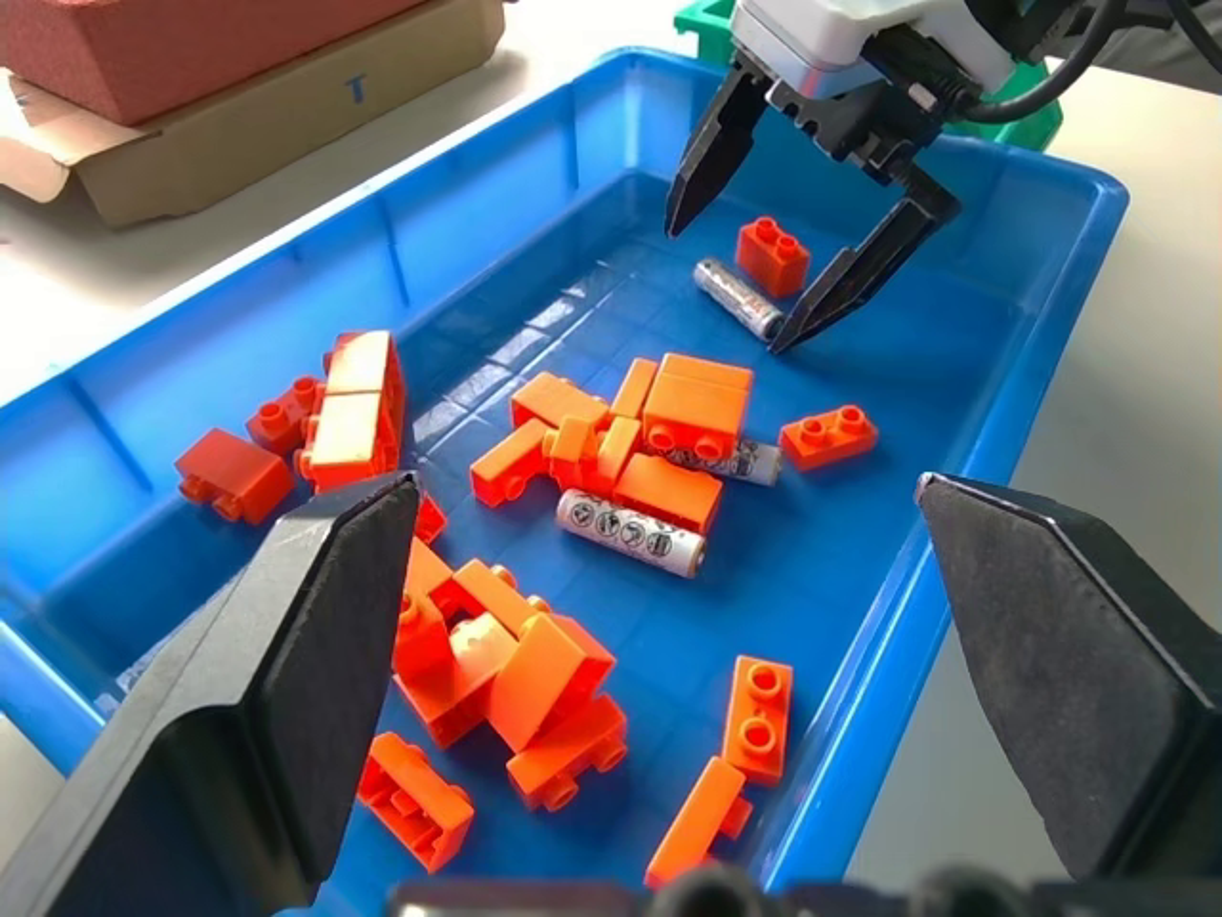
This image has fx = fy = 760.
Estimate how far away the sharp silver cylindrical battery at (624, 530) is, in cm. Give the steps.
Actual span: about 4.5 cm
Edges: (557, 505), (702, 560)
Span in the image = sqrt((702 - 557)^2 + (560 - 505)^2) = 155 px
Depth = focal length * actual span / span in the image = 760 * 4.5 / 155 = 22.1 cm
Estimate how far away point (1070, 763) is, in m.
0.07
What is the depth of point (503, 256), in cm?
31.8
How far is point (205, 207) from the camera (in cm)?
35.4
